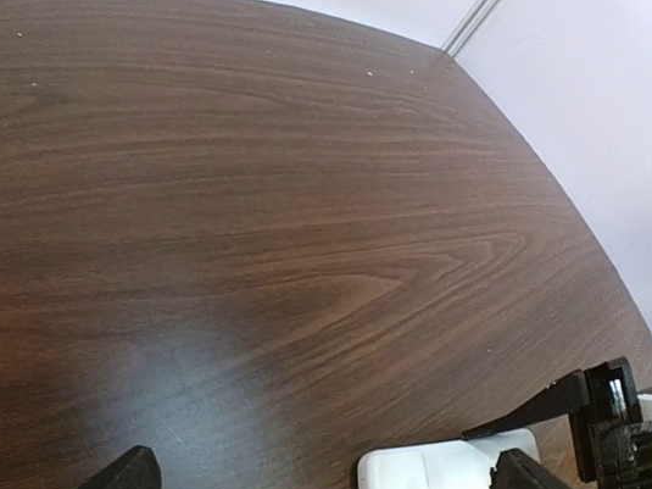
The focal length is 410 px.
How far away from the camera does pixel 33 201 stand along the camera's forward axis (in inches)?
7.54

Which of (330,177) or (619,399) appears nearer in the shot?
(619,399)

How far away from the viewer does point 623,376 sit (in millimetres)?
171

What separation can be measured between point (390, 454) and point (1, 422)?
0.617ft

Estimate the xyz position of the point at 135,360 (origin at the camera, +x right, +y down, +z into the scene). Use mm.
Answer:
(-91, 54, 175)

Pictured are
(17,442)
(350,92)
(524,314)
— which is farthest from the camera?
(350,92)

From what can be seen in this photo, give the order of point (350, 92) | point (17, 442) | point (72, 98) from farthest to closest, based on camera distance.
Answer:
point (350, 92) → point (72, 98) → point (17, 442)

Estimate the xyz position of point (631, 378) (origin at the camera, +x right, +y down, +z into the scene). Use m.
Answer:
(0.166, 0.070, 0.171)

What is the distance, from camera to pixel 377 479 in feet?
0.585

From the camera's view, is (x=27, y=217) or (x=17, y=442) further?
(x=27, y=217)

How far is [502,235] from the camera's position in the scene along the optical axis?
15.78 inches

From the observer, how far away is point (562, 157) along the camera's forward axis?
0.624m

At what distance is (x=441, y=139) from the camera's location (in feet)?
1.521

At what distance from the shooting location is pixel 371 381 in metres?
0.229

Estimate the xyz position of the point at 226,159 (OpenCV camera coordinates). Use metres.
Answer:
(-0.070, -0.060, 0.279)

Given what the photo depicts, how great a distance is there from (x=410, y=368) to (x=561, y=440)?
16.5 cm

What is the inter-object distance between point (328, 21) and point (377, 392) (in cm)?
51.9

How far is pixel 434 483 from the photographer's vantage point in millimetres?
187

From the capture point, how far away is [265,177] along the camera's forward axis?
28.7 centimetres

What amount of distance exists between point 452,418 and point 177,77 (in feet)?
1.095

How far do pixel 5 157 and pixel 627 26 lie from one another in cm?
83.0

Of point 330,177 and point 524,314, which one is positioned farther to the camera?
point 524,314

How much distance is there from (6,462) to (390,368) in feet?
0.701
